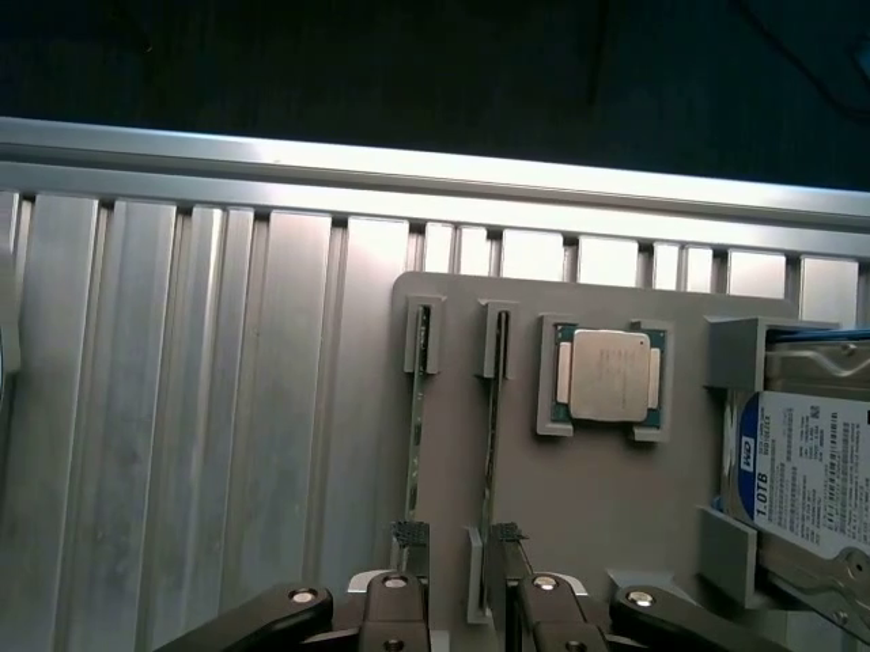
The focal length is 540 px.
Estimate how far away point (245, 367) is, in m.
0.27
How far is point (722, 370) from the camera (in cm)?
25.7
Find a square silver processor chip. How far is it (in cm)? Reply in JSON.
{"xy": [608, 359], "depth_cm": 25.3}
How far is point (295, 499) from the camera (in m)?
0.27
